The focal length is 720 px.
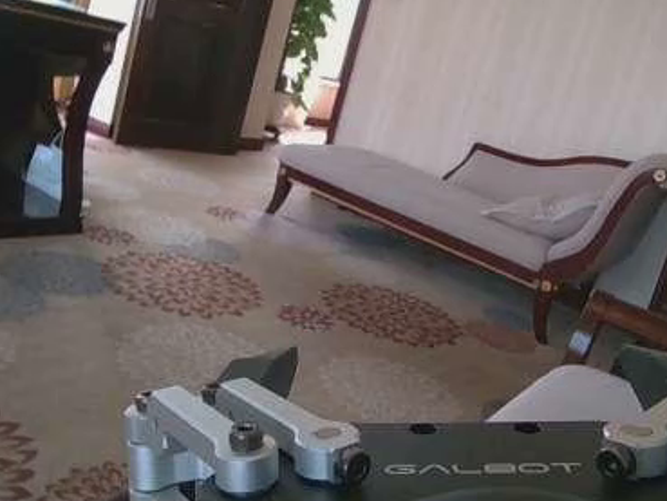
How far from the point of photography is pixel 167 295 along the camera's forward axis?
2.40 m

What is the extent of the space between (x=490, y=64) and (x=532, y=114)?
36.0 cm

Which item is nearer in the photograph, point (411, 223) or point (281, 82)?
point (411, 223)

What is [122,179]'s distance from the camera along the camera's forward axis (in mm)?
3539

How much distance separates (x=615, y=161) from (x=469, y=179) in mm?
751

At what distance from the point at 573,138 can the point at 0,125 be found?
98.65 inches

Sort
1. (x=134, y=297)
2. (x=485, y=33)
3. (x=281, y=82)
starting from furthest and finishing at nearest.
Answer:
(x=281, y=82)
(x=485, y=33)
(x=134, y=297)

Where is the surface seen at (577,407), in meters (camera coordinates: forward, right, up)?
(1.309, 0.455, -0.294)

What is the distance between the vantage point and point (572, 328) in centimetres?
311.1

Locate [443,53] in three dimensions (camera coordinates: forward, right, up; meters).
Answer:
(3.794, 0.599, 1.077)

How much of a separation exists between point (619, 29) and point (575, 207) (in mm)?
1059

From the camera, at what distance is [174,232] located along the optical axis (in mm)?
3014

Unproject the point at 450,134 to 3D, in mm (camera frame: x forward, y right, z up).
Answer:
(3822, 640, 632)

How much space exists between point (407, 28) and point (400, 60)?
185 millimetres

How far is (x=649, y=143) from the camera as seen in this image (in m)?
3.24

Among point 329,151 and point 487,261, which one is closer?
point 487,261

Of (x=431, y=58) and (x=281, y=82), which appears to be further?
(x=281, y=82)

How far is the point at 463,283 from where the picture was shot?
3.40 metres

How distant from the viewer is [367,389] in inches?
84.09

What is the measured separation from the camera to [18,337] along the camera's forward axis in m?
1.92

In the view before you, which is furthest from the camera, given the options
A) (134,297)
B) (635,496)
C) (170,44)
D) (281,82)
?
(281,82)

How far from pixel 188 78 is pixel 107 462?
10.400ft

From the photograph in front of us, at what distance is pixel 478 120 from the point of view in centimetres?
372.5
